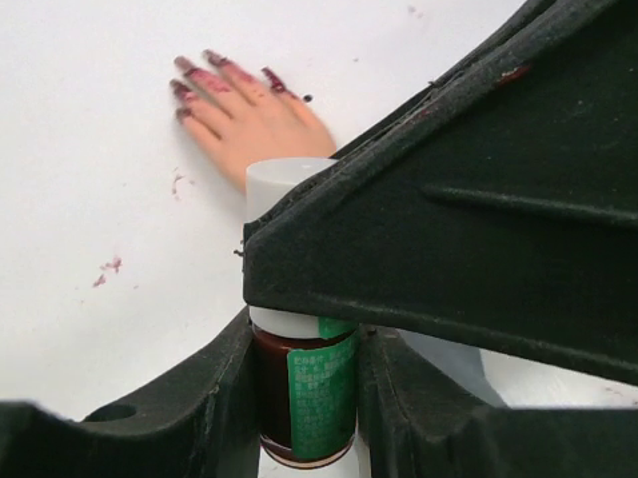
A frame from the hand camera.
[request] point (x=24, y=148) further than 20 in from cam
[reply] no
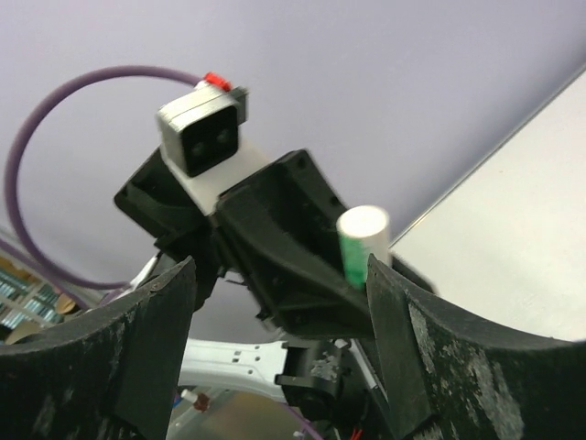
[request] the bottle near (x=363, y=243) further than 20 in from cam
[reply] no
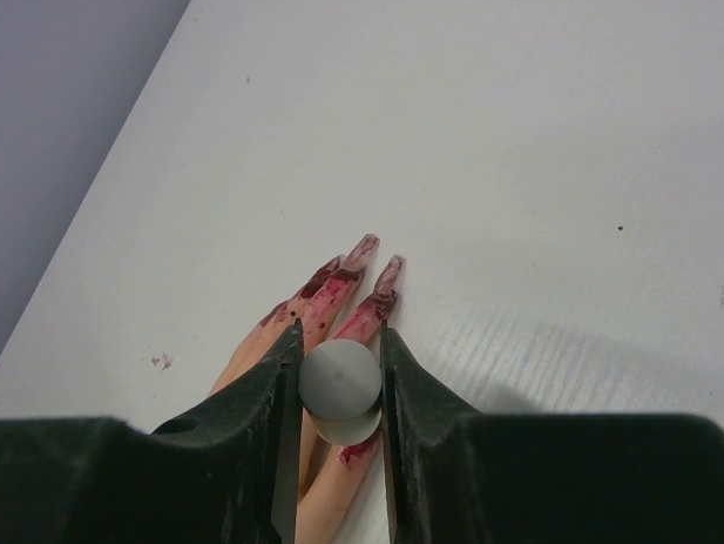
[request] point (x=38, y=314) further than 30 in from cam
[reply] no
